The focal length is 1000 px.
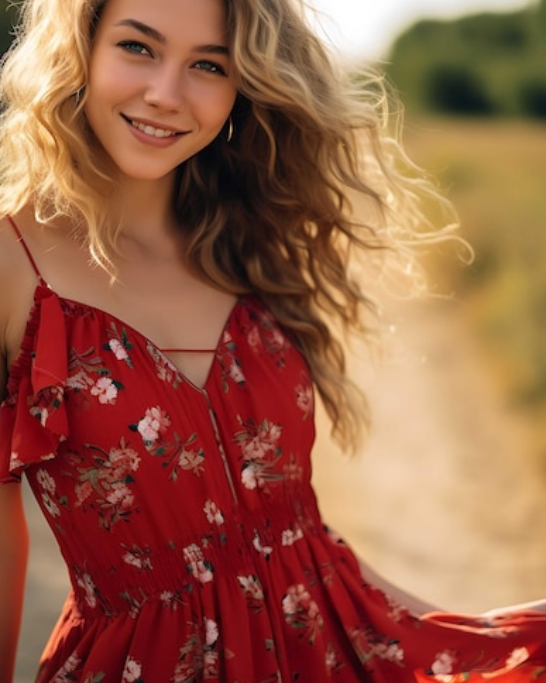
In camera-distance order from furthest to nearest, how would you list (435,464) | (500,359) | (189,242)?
(500,359) > (435,464) > (189,242)

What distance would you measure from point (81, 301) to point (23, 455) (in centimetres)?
35

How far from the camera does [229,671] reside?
6.50ft

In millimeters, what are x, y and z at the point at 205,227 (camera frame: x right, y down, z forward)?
(-170, -285, 2510)

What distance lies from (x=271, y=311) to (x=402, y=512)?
355cm

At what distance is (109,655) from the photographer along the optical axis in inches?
78.9

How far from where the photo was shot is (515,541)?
5.38m

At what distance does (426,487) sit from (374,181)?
3796 mm

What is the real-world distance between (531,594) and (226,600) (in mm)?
3137

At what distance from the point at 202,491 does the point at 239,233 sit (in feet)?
2.70

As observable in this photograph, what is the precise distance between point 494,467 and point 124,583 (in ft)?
15.8

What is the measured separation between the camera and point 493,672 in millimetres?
2186

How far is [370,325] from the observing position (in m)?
2.85

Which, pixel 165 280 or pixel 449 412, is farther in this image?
pixel 449 412

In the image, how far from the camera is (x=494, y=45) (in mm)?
34672

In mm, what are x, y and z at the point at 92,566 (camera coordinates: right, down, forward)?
(-370, 461, 2046)

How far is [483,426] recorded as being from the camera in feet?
24.2

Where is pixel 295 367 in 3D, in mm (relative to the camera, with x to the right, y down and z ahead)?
(53, 61, 2341)

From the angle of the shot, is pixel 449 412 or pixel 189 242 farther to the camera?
pixel 449 412

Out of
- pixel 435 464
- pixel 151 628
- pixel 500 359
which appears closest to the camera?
pixel 151 628

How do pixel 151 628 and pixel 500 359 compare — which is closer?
pixel 151 628

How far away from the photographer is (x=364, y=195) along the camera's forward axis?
2709 mm

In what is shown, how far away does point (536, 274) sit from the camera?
9.45m
